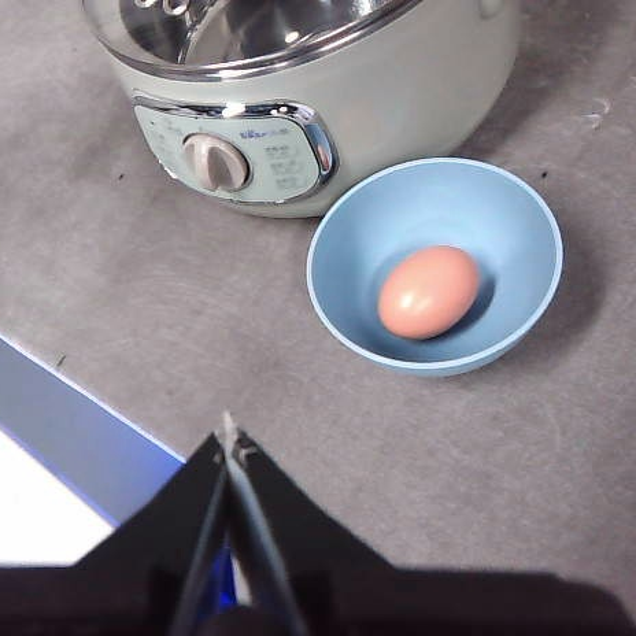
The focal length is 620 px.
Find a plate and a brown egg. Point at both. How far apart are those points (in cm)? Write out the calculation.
Plate: pixel (341, 273), depth ≈ 35.2 cm
Brown egg: pixel (426, 294), depth ≈ 32.1 cm
Gap across the image ≈ 4.1 cm
Depth gap = 35.2 - 32.1 = 3.1 cm
Total distance = √(gap across the image² + depth gap²) = √(4.1² + 3.1²) = 5.1 cm
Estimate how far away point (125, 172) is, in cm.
49.6
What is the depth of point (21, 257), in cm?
49.3
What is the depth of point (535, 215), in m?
0.308
